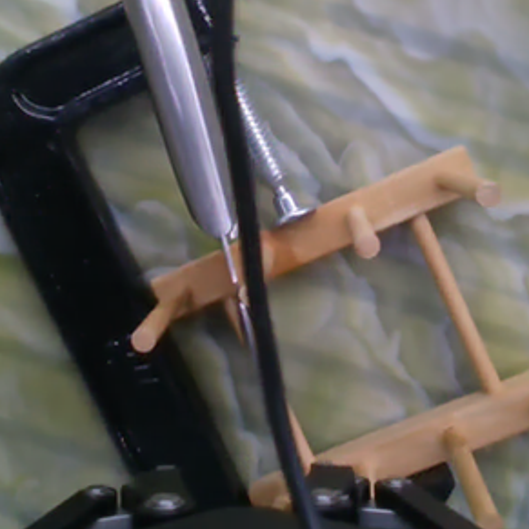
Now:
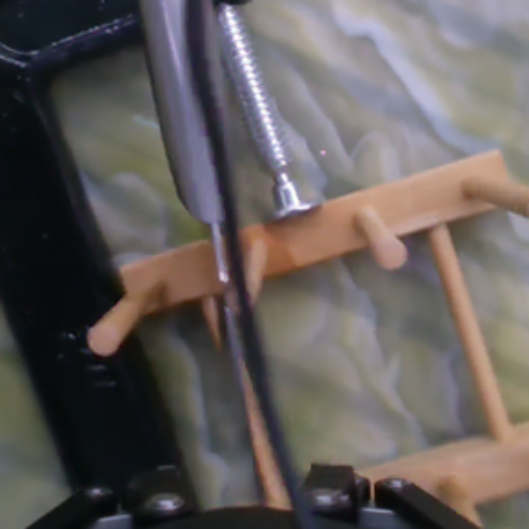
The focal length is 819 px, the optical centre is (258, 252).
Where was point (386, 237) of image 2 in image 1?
[365, 232]
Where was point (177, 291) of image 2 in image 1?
[201, 296]
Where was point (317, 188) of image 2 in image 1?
[312, 194]
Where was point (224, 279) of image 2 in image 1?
[237, 282]
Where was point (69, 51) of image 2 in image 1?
[89, 103]
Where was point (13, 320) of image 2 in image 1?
[66, 335]
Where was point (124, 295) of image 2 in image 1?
[157, 303]
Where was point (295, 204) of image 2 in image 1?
[293, 211]
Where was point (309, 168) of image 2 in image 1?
[303, 178]
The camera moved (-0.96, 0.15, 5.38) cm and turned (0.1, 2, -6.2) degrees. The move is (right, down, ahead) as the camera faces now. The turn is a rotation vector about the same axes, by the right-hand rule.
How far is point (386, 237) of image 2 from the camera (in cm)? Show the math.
Same point in image 1: (365, 232)
Lens distortion: small
Corrected for the turn = (365, 232) rotated by (-0.1, -2, 6.2) degrees = (338, 244)
Shift in x = 338 - 386 = -48 px
Pixels from centre = 338 - 258 = 80 px
Depth = (focal length · move right - pixels from centre · move ahead) / shift = (819 · (-0.96) - 80 · 5.38) / (-48) = (-786.24 - 430.4) / (-48) = -1216.64 / (-48) = 25.3 cm
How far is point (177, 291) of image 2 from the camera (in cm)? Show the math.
Same point in image 1: (201, 296)
Lens distortion: small
Corrected for the turn = (201, 296) rotated by (-0.1, -2, 6.2) degrees = (168, 290)
Shift in x = 168 - 177 = -9 px, too small to triangulate
Estimated depth ≈ 33.1 cm
